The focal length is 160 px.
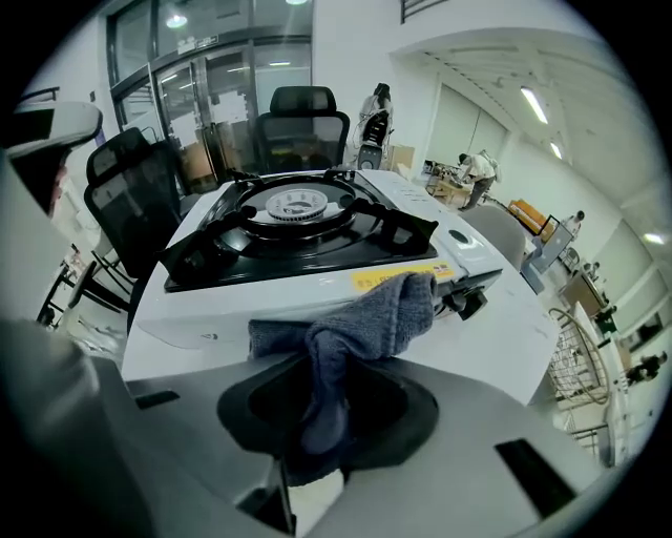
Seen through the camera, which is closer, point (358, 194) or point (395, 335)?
point (395, 335)

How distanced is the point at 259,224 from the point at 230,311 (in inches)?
2.78

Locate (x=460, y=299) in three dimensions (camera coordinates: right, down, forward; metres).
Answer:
(0.095, 0.020, 0.098)

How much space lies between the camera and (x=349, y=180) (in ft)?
0.688

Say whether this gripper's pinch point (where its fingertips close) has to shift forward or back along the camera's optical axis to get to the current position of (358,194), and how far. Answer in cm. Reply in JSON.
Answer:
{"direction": "forward", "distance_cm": 6.0}

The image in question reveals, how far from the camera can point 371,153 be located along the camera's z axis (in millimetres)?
1667

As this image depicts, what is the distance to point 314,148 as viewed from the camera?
0.761 m

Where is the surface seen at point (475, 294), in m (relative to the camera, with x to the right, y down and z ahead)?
(0.126, 0.019, 0.111)

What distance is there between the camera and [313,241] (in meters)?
0.122

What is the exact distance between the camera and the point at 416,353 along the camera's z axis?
137 mm

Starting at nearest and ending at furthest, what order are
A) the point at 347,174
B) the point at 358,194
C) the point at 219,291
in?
the point at 219,291, the point at 358,194, the point at 347,174

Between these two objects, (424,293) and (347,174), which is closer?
(424,293)

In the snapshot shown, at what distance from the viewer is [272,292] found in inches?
3.45

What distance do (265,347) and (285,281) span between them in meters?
0.049

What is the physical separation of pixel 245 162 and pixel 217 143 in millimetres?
591

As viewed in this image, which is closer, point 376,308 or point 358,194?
point 376,308

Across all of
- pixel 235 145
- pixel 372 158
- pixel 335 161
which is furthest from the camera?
pixel 235 145

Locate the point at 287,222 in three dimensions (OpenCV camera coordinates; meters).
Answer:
(-0.042, -0.047, 0.141)

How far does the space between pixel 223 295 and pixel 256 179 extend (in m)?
0.165

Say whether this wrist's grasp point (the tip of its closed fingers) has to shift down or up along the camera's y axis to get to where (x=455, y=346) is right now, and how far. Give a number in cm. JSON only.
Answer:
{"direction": "down", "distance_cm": 2.7}

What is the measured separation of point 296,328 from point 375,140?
7.319 ft

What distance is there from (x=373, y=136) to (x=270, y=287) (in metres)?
2.199

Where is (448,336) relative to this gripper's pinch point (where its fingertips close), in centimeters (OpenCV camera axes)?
(13.6, 1.8, 4.0)

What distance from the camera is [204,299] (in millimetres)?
81

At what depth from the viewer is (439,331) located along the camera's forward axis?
15.1 centimetres

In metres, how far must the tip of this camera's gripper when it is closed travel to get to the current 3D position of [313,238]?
0.083

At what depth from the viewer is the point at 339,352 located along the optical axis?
0.296 ft
